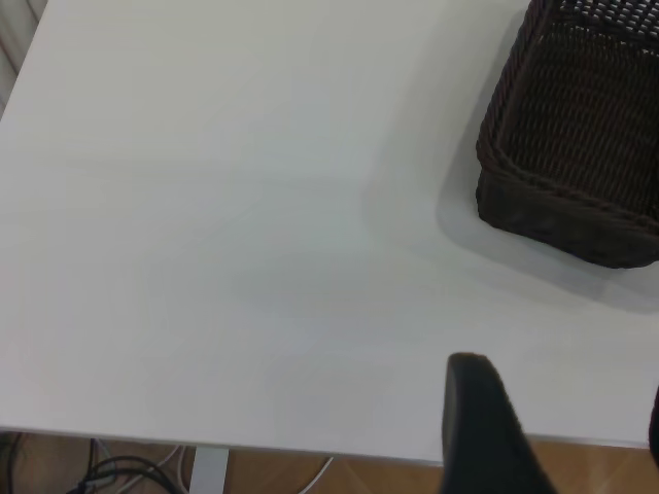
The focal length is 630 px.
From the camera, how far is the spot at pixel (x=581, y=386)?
47.9 cm
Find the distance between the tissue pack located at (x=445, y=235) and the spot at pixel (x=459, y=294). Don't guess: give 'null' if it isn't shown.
null
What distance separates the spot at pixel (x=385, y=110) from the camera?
58.8 cm
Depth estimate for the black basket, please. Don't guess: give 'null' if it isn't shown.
56.1 cm
